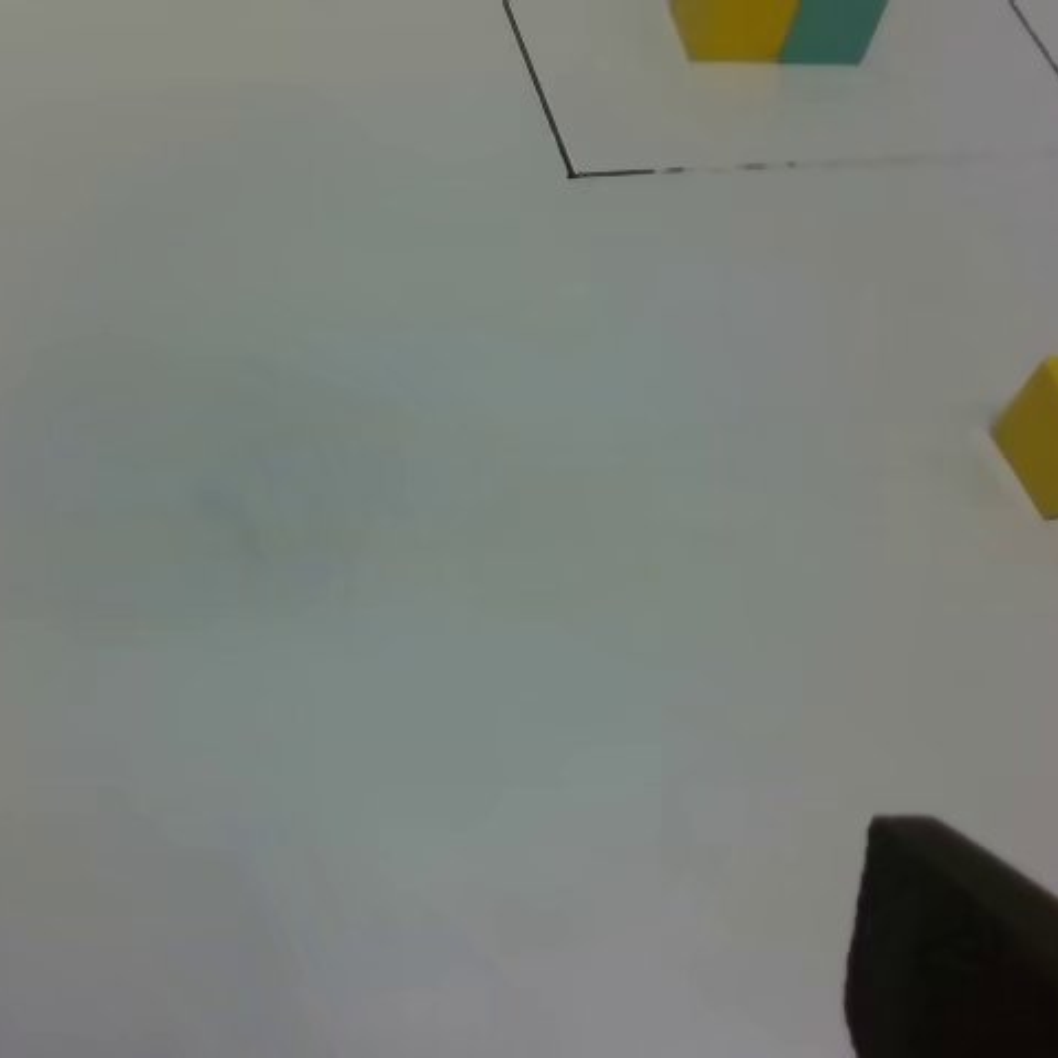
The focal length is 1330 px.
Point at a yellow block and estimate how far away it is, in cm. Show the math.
Location: (1045, 435)
Edges: (1038, 366), (1038, 510)
Span in pixels = 510 - 366 = 144 px
True span ~ 4.7 cm
Depth = focal length * true span / span in pixels = 1330 * 4.7 / 144 = 43.4 cm
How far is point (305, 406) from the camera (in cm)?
43.5
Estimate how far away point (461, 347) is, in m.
0.46
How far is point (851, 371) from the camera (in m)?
0.47
